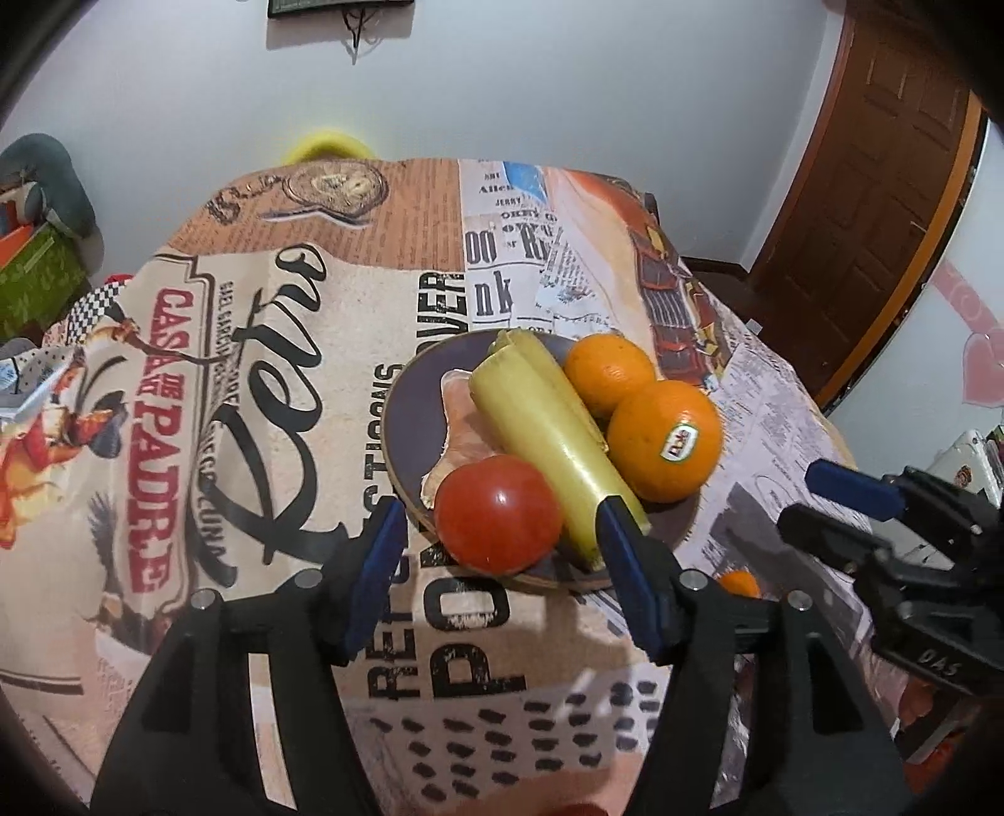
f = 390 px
Prompt: Is the width of the red tomato @ (496, 514) larger than 3 cm? Reply YES or NO.
Response: YES

Prompt: Camera directions only: what left/right, up/down and forward/back move takes the red tomato @ (496, 514) to the dark round plate @ (413, 429)? Report lengths in cm.
Response: 4.6 cm to the left, 2.5 cm up, 7.1 cm forward

